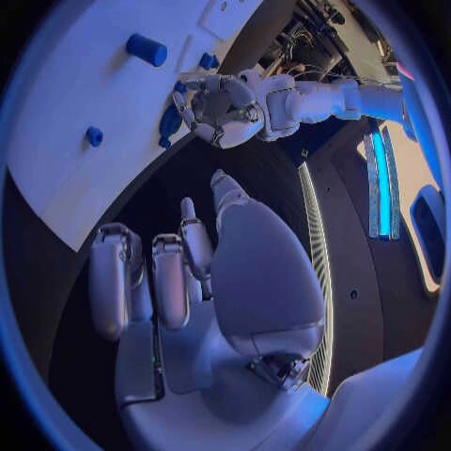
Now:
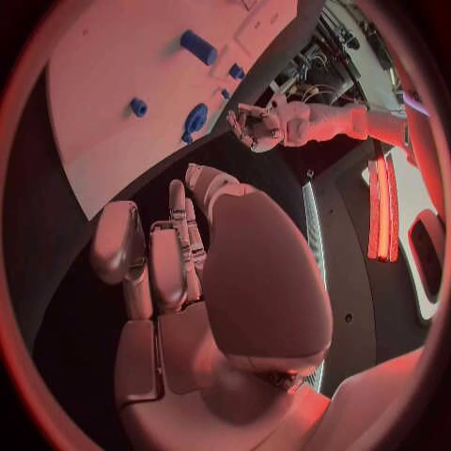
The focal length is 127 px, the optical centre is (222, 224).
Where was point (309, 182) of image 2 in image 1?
[304, 162]
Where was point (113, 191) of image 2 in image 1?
[95, 218]
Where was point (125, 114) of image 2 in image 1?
[82, 148]
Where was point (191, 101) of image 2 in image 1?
[160, 105]
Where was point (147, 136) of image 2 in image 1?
[117, 156]
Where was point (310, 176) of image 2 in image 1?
[305, 155]
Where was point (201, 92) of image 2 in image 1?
[170, 92]
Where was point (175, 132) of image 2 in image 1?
[149, 141]
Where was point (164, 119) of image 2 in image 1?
[132, 133]
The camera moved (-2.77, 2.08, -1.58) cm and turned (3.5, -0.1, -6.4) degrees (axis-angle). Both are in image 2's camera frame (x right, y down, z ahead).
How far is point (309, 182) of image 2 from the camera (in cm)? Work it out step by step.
In image 1: (304, 162)
Lens distortion: too large to triangulate
Depth ≈ 253.3 cm
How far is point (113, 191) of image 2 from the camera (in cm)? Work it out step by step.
In image 1: (95, 218)
Lens distortion: too large to triangulate
Depth ≈ 16.2 cm
